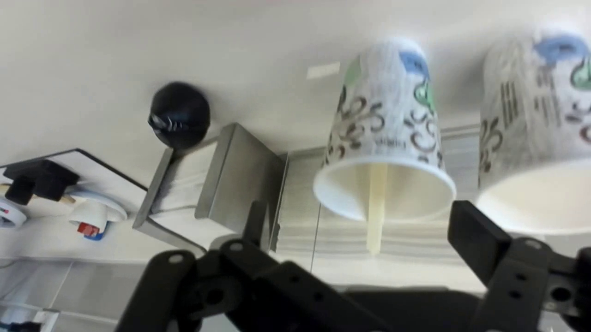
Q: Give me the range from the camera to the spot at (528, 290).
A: Roughly 3.4 inches
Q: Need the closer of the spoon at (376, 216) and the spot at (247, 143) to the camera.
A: The spoon at (376, 216)
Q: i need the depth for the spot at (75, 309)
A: Roughly 24.3 inches
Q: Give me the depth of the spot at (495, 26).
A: Roughly 8.8 inches
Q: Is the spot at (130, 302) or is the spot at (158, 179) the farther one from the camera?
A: The spot at (158, 179)
